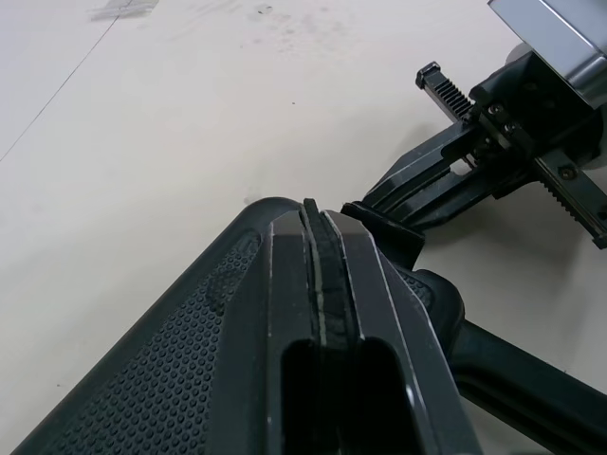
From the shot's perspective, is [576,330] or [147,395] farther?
[576,330]

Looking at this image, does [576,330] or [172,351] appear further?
[576,330]

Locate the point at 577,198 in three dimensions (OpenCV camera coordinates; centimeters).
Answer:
(9.8, -1.0, 13.2)

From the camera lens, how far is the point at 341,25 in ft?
0.91

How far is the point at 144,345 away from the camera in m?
0.10

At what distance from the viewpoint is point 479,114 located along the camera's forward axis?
0.15 m

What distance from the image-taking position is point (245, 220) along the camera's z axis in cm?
11.7

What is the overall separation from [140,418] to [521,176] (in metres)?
0.16

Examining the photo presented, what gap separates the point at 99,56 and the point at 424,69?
0.23m

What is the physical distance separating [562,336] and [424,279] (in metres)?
0.08

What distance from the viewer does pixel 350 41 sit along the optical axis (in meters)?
0.27

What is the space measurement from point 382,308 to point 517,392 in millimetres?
64

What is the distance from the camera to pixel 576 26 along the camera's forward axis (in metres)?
0.10

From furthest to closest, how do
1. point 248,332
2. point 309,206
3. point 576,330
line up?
point 576,330 > point 309,206 > point 248,332

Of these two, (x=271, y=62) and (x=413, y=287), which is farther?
(x=271, y=62)

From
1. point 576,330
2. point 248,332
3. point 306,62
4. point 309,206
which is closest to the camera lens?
point 248,332

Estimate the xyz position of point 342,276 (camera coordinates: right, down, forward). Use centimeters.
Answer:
(0.7, 0.9, 6.5)

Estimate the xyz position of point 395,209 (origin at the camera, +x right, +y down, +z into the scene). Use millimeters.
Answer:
(38, -7, 154)

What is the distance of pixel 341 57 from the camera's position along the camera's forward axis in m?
0.26

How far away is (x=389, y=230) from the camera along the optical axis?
136 millimetres

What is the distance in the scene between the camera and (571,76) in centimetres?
10.3

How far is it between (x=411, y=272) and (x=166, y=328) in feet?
0.22
